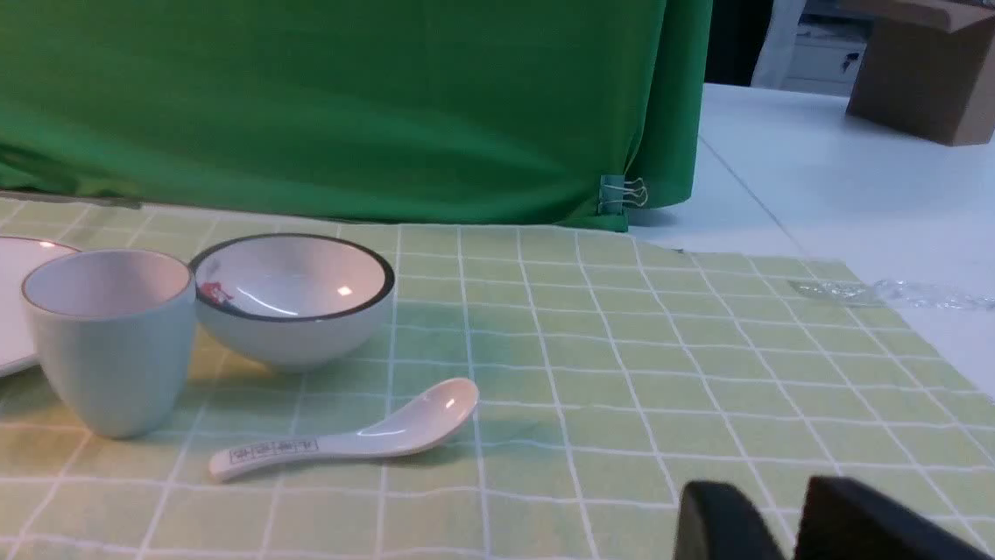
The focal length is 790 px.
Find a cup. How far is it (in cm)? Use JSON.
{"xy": [108, 336], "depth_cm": 32.4}
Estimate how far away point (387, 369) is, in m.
0.426
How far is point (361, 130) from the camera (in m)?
0.620
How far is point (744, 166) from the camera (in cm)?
82.3
